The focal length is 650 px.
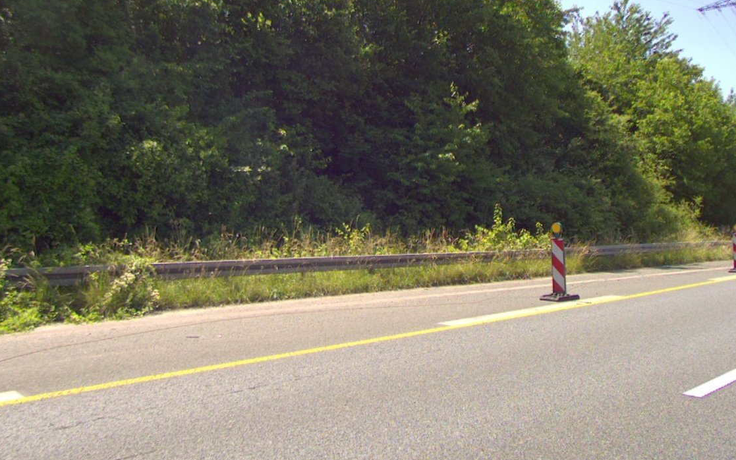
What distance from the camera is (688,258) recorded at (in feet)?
85.3

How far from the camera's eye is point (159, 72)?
1724cm

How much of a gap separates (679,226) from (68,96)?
26.5 m

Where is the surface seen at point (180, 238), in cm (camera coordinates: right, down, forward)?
(-396, 17, 1361)

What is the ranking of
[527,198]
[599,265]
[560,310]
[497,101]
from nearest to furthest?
[560,310] < [599,265] < [527,198] < [497,101]

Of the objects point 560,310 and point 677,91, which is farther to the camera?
point 677,91

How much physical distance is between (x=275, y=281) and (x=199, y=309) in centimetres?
244

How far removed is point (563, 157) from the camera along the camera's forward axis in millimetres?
29970

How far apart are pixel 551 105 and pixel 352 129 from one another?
1087 cm

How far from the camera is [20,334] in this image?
27.3 ft

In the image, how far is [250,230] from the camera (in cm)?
1644

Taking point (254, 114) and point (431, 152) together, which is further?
point (431, 152)

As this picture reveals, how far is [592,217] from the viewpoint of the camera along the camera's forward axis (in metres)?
25.1

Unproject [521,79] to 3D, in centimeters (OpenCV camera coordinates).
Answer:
(671, -637, 2911)

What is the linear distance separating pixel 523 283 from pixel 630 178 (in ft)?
51.0

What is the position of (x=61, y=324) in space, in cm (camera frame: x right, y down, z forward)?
(-446, 132, 926)

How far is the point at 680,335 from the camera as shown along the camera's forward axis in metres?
9.04

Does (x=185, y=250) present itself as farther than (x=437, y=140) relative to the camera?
No

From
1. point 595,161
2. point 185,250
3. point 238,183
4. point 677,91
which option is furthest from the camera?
point 677,91

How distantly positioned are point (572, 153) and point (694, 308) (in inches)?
752

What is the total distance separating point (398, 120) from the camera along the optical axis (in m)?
24.1

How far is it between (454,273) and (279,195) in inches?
205

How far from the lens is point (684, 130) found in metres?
33.3
